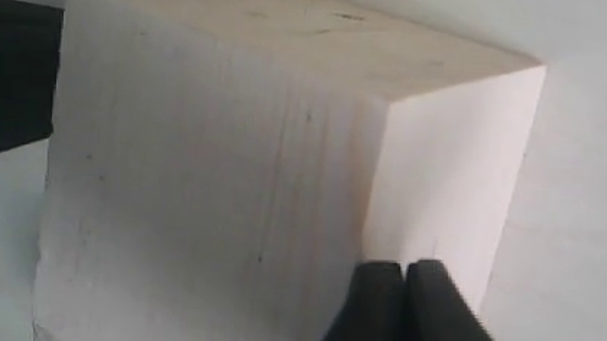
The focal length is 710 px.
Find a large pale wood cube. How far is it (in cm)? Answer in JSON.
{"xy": [255, 143], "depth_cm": 12.4}
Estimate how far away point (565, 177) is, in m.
0.18
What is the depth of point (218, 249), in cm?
13.2
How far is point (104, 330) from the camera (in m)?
0.15
